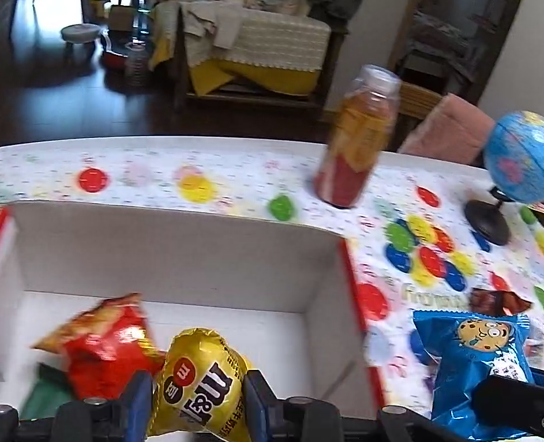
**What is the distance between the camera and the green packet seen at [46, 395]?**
From the viewpoint of this photo, the green packet seen at [46, 395] is 274 millimetres away.

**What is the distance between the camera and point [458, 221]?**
From the viewpoint of this photo, point [458, 221] is 633 millimetres away.

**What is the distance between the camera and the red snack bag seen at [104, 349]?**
From the viewpoint of this photo, the red snack bag seen at [104, 349] is 270 millimetres away.

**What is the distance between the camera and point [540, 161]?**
From the viewpoint of this photo, point [540, 161] is 517 millimetres away.

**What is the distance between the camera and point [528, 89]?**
From the viewpoint of this photo, point [528, 89] is 1112 millimetres away.

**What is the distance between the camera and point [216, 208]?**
From the viewpoint of this photo, point [216, 208] is 505 millimetres away.

